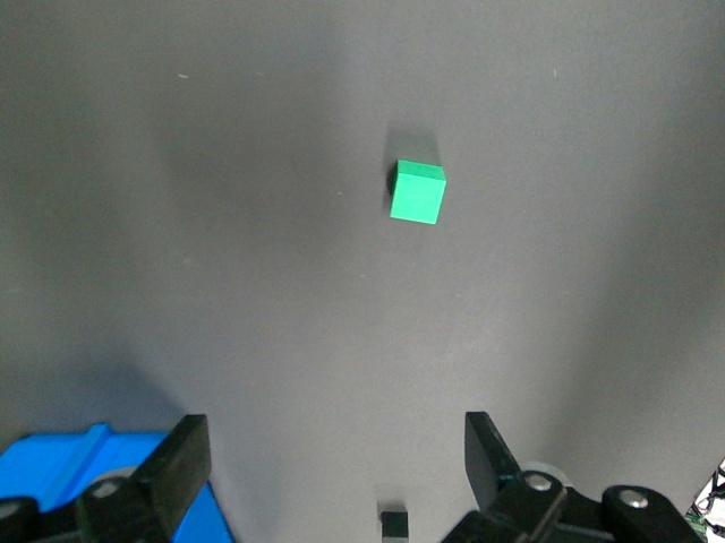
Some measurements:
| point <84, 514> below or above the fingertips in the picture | Below. |
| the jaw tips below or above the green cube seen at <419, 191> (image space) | Below. |
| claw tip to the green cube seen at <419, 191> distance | 21 centimetres. |
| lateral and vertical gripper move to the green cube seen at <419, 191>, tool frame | 5 centimetres to the right and 11 centimetres up. |
